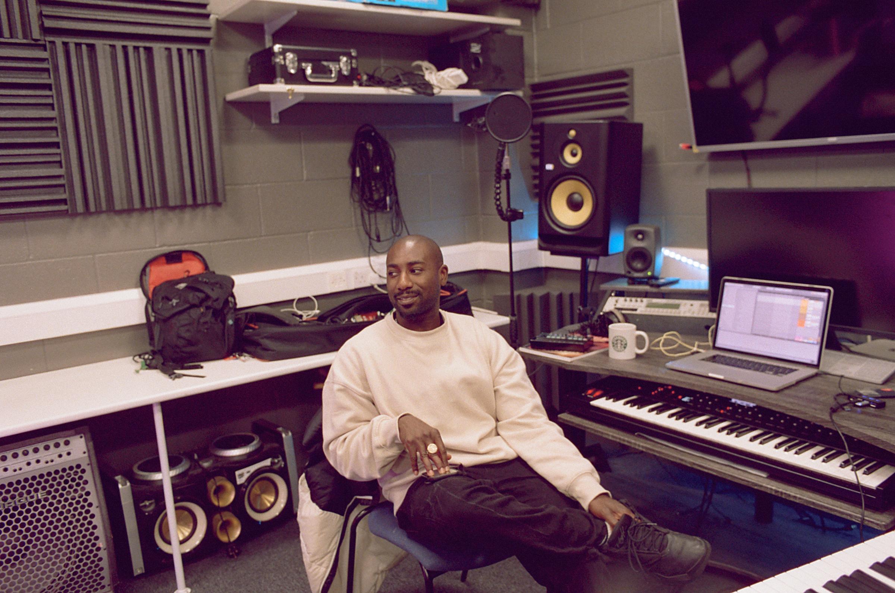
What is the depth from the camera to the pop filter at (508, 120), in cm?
277.0
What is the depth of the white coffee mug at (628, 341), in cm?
216.4
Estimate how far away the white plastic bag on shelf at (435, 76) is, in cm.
297.3
